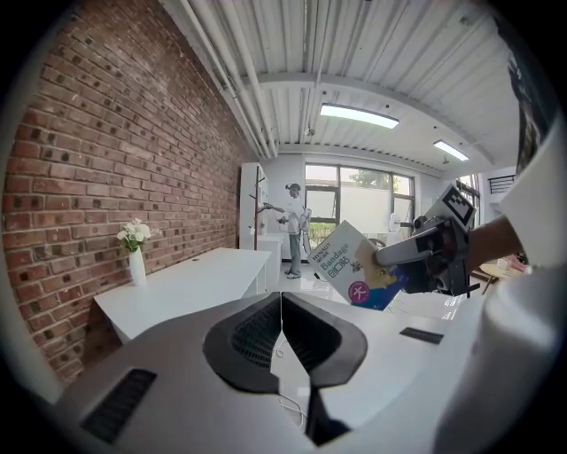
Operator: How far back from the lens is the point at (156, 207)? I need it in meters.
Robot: approx. 0.643 meters
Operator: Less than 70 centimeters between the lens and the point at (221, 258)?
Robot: nope
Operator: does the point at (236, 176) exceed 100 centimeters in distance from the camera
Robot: yep
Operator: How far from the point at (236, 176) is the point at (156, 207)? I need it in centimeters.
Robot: approx. 141.2 centimeters
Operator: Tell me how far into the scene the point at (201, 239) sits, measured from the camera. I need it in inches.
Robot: approx. 45.0 inches
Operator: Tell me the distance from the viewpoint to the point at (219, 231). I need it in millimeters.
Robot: approx. 1478 millimeters
